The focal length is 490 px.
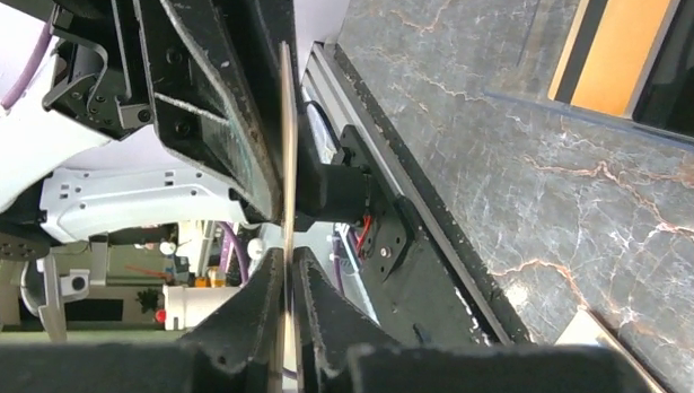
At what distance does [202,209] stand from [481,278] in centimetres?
25.8

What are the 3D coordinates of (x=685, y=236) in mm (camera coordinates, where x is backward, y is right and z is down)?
(-252, 162, 19)

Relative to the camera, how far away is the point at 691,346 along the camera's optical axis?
24.6 cm

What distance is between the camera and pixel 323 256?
63.6cm

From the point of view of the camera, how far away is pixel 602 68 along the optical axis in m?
0.282

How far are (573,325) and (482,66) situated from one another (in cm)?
20.4

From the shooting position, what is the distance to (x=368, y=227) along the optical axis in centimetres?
52.3

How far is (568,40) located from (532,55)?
1.82 inches

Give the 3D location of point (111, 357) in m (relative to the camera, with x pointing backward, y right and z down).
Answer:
(-0.032, -0.016, 0.011)

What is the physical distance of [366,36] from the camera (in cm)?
58.6

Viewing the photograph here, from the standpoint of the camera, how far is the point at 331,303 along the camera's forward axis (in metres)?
0.097

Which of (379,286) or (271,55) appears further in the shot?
(379,286)

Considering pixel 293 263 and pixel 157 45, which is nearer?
pixel 293 263

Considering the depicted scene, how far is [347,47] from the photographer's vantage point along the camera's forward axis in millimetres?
634

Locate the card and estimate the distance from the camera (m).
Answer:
(287,141), 0.152 m

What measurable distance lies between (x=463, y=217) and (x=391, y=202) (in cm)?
9.8

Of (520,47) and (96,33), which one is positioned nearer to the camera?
(96,33)

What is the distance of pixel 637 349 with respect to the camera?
26.9 cm
